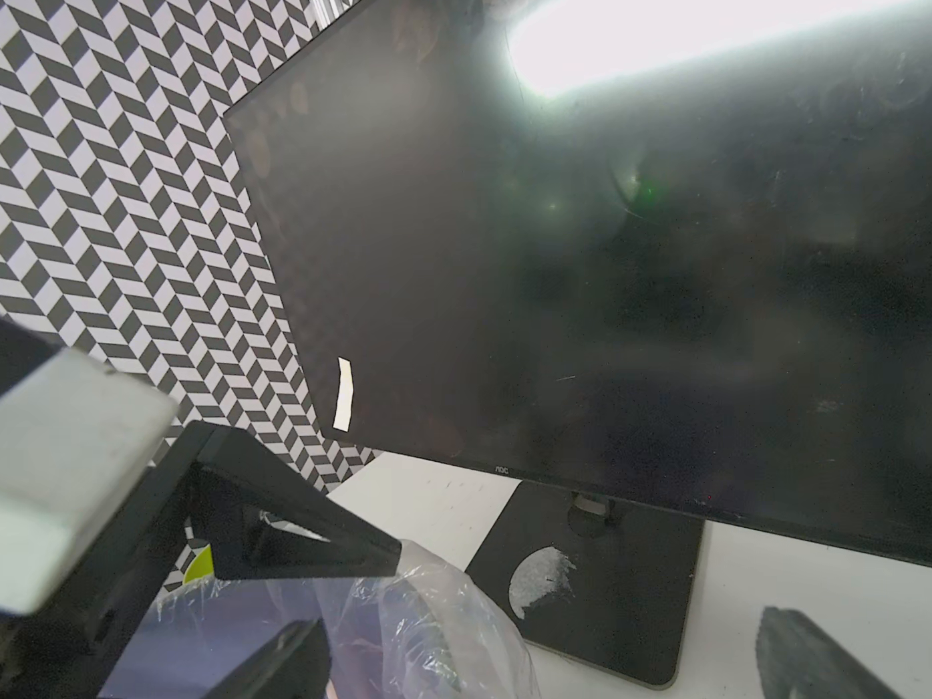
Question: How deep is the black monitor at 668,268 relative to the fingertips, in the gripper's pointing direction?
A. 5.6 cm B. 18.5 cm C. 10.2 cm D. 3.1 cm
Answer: B

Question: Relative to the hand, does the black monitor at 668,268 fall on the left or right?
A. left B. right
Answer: B

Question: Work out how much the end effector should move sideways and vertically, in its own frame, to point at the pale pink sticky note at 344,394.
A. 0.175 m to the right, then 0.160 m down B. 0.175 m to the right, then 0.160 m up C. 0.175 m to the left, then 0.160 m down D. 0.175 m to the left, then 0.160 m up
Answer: C

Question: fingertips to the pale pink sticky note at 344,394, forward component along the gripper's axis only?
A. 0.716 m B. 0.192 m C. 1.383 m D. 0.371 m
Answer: D

